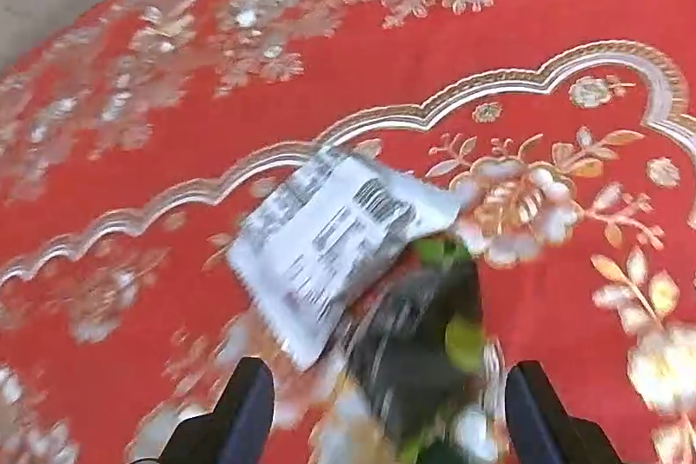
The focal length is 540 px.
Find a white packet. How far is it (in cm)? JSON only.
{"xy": [342, 216], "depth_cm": 18.2}
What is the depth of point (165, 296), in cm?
22.5
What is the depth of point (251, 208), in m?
0.230
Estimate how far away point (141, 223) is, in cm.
25.5
